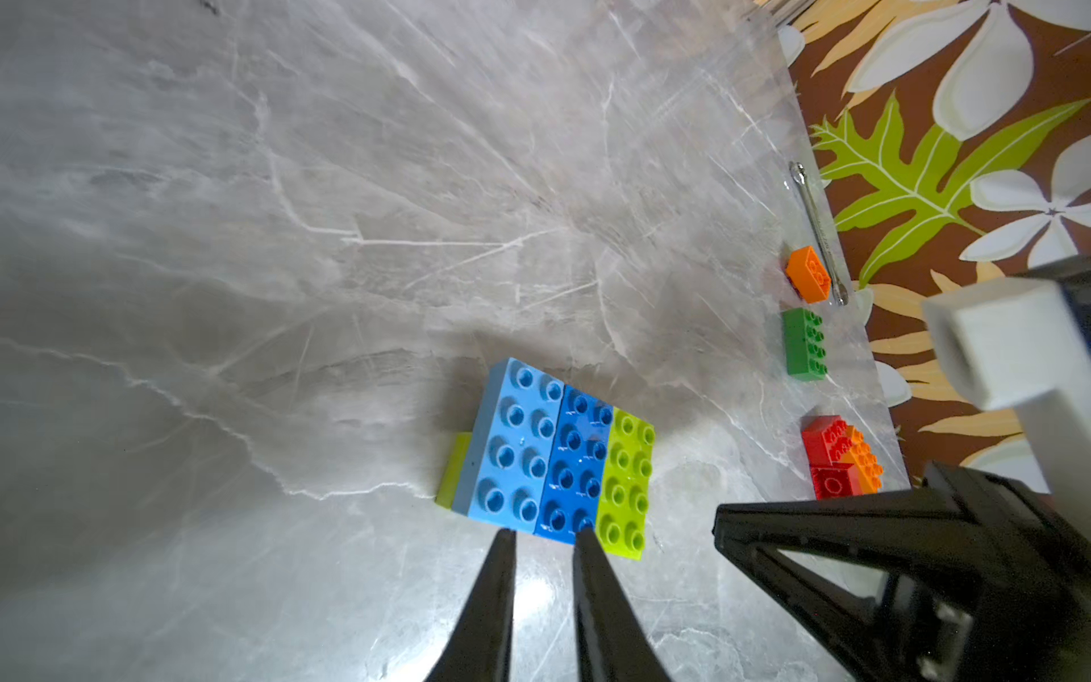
- Which horizontal direction in the image must a gripper holding the blue brick at (498, 493) go to deliver it to the green brick at (804, 353), right or left?
- right
- Is the sign of range_to(the blue brick at (498, 493)) minus range_to(the orange brick at (804, 271)) positive or negative?
- negative
- Which direction, as seen by the camera, would carry the green brick at (804, 353) away from the blue brick at (498, 493) rather than toward it: left or right?
- right
